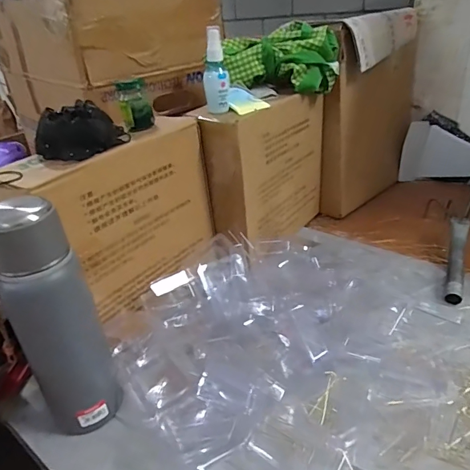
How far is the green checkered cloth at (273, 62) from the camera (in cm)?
72.0
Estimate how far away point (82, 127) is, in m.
0.489
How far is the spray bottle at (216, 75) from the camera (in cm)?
61.9
